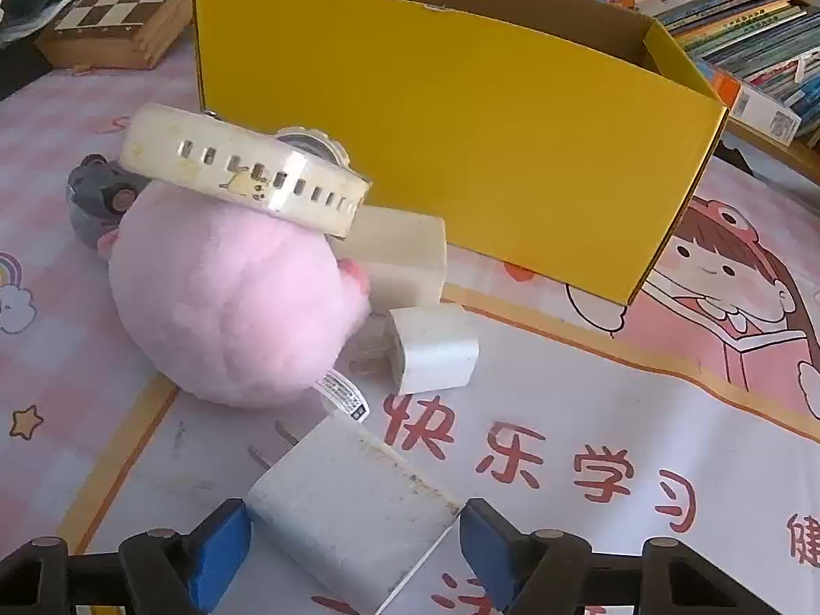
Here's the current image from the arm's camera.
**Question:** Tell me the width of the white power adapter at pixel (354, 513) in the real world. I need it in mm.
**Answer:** Just about 46mm.

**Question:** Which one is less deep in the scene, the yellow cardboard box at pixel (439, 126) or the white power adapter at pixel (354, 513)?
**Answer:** That's the white power adapter.

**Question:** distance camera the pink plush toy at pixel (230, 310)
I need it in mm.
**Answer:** Around 140mm.

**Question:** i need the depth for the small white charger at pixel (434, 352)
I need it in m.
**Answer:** 0.182m from the camera.

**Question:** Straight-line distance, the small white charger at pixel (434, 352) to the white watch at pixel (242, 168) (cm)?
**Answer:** My estimate is 9.0cm.

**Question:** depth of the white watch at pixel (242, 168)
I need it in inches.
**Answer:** Somewhere near 5.2in.

